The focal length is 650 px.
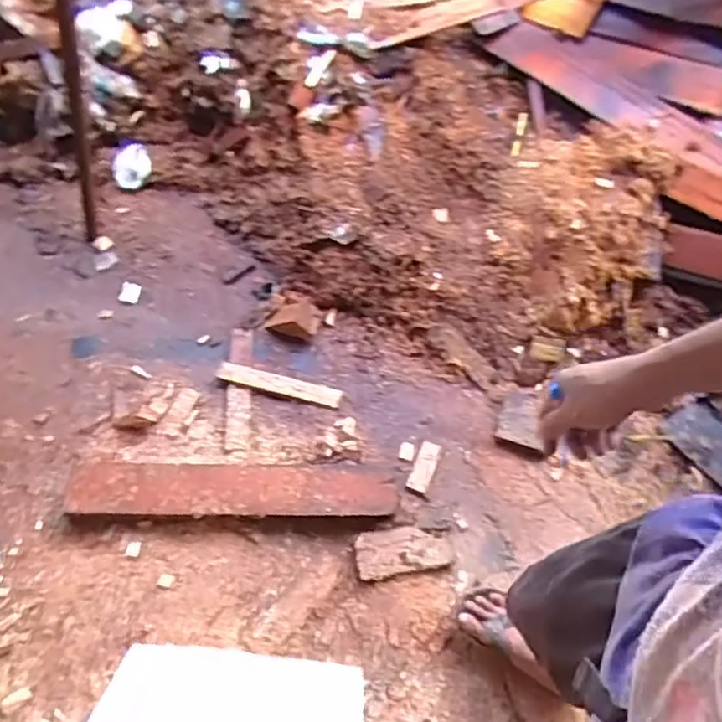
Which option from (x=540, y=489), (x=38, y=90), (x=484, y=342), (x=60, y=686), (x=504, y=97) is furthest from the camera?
(x=38, y=90)

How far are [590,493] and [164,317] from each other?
1.11 meters

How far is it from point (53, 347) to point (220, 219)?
22.40 inches

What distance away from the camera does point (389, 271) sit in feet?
5.18

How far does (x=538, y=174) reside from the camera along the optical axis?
1.56m

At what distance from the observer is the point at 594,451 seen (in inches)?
24.96

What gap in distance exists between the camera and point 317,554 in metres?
1.31

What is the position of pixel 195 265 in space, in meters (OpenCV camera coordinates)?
(-0.446, -0.258, 1.743)

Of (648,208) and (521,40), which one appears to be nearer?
(648,208)

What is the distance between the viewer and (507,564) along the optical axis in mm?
1309

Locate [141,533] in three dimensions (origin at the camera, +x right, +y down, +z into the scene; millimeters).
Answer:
(-450, 355, 1328)

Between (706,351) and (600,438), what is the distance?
16.1cm

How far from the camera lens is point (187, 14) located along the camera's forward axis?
1906mm

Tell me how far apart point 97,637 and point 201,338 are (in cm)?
70.5

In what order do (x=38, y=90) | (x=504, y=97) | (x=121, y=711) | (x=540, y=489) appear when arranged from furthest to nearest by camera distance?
(x=38, y=90) → (x=504, y=97) → (x=540, y=489) → (x=121, y=711)

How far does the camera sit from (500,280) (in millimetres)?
1539

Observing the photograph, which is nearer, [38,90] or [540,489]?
[540,489]

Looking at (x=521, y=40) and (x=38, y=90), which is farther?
(x=38, y=90)

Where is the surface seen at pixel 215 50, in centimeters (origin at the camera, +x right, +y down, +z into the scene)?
(-41.6, -88.9, 185.3)

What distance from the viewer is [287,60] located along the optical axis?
1834 millimetres

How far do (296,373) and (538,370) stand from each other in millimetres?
569

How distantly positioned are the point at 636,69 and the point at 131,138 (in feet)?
4.62

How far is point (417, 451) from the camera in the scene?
143.3 centimetres
